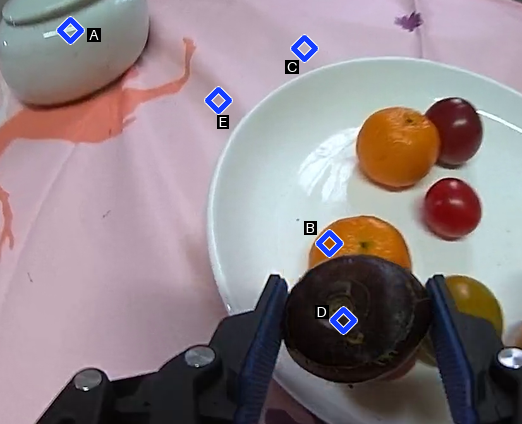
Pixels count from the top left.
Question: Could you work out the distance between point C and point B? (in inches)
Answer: 7.7 inches.

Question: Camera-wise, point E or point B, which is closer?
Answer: Point B.

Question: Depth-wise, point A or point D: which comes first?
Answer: Point D.

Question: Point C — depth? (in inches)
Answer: 11.4 inches.

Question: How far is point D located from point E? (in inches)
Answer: 7.8 inches.

